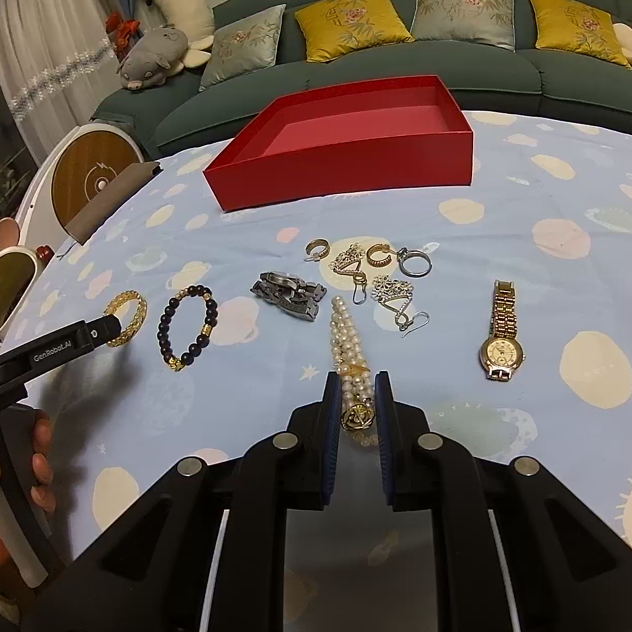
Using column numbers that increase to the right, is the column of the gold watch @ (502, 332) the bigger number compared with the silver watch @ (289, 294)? yes
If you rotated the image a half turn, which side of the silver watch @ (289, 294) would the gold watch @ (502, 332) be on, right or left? left
